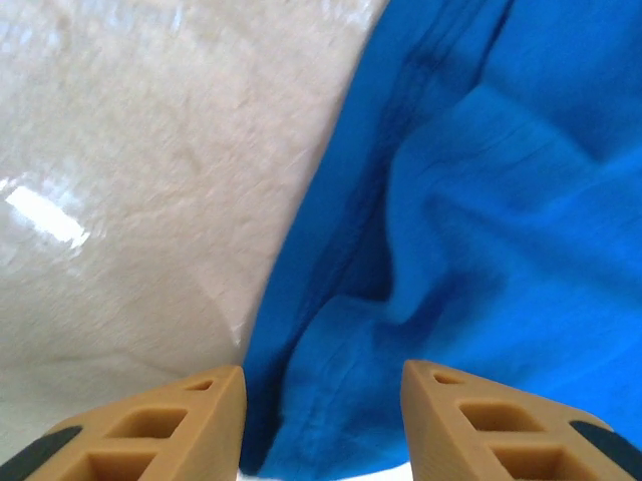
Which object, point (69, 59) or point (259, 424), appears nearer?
point (69, 59)

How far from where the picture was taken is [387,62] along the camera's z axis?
89 millimetres

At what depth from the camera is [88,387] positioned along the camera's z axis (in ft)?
0.297

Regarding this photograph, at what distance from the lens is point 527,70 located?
10.0 cm

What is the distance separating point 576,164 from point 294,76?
78mm

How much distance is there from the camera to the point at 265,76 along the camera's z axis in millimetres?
84

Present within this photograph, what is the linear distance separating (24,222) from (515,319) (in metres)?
0.124

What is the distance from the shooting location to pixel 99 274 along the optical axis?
8.5 centimetres

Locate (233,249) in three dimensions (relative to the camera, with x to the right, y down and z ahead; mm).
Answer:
(-20, 3, 92)

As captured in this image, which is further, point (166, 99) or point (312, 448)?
point (312, 448)

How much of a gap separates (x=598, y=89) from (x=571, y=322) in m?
0.068

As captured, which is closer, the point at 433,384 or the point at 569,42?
the point at 433,384

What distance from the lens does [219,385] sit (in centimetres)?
8.0

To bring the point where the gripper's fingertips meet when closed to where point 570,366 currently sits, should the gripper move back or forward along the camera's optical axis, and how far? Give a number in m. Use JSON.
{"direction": "forward", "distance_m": 0.032}

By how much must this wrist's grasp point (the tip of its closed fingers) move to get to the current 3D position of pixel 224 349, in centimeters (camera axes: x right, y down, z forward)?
(-2.4, -0.6, 0.4)

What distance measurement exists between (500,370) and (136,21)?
0.426 feet

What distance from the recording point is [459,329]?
107 mm

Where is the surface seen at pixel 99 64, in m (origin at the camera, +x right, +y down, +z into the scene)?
(-0.042, -0.034, 0.075)

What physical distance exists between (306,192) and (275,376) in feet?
0.159

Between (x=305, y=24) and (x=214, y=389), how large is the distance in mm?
78

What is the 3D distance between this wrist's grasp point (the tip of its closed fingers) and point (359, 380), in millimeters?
18

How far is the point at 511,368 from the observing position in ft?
0.391

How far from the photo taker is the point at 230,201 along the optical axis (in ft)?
0.291

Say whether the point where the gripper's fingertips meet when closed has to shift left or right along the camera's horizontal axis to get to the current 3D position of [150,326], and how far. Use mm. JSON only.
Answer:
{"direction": "left", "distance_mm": 40}

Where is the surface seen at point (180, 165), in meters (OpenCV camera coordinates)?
(-0.029, -0.015, 0.084)
